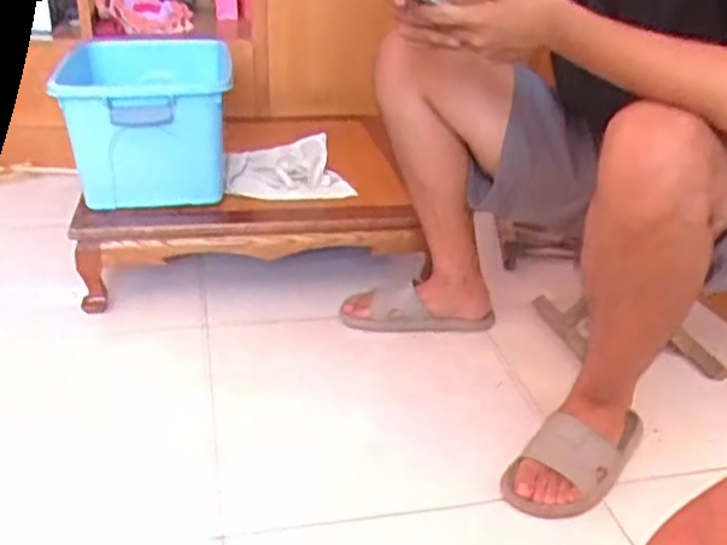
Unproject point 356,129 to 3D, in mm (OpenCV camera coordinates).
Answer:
(-20, -394, 2096)

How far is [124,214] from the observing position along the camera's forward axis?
1.403m

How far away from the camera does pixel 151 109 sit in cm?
132.1

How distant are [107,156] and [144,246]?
171 millimetres

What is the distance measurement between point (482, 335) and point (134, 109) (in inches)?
28.85

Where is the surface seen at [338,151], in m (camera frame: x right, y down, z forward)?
(-0.075, -0.357, 2.239)

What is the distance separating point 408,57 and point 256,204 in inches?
20.22

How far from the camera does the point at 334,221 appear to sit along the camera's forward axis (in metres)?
1.429

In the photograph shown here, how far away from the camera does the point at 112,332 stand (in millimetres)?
1403

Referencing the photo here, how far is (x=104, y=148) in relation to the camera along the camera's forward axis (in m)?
1.339

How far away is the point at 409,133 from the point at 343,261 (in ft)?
1.021

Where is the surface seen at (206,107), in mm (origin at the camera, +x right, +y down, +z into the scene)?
(-276, -290, 1337)

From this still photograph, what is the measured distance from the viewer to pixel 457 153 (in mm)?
1281

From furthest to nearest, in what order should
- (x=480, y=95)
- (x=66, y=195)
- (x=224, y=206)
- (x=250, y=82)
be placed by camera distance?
(x=250, y=82) → (x=66, y=195) → (x=224, y=206) → (x=480, y=95)

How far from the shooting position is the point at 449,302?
4.493 ft

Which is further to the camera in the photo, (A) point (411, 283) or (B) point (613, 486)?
(A) point (411, 283)

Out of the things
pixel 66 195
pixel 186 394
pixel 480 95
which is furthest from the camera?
pixel 66 195

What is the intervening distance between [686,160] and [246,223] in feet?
2.690

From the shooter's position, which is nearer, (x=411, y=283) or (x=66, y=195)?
(x=411, y=283)

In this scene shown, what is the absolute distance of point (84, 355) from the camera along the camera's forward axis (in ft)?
4.537

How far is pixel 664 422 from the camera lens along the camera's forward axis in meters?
1.171

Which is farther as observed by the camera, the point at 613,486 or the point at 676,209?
the point at 613,486

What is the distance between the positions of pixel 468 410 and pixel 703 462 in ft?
1.188
